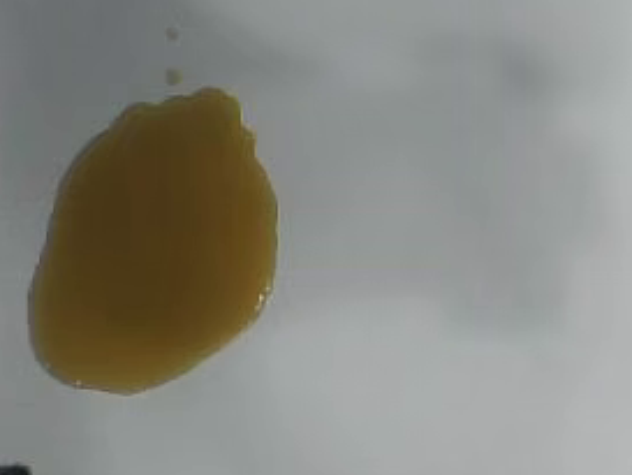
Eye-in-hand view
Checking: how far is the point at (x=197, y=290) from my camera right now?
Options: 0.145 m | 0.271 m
0.271 m
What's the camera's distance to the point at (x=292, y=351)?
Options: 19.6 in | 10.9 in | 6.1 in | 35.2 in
10.9 in
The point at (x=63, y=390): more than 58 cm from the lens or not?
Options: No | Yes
No
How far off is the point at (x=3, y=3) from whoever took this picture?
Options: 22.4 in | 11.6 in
11.6 in
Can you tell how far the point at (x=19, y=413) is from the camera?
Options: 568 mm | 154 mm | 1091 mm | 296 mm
296 mm
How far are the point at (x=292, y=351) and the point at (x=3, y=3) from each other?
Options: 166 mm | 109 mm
109 mm
